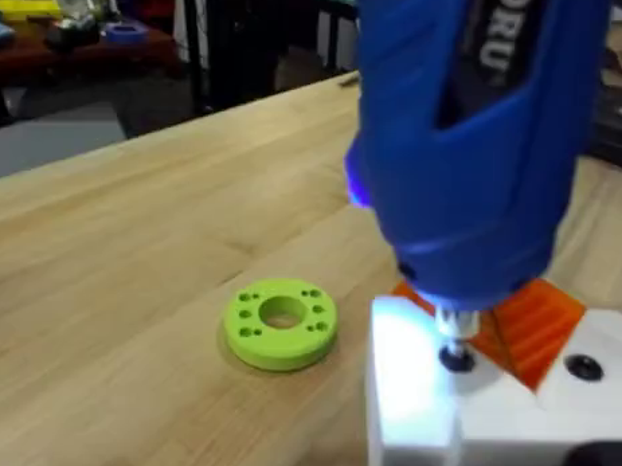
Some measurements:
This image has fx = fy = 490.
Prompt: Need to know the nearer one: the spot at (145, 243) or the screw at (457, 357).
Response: screw at (457, 357)

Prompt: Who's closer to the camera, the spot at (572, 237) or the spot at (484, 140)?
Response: spot at (484, 140)

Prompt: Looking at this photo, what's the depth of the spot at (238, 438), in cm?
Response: 30.8

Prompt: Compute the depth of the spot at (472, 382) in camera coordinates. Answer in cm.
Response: 9.3

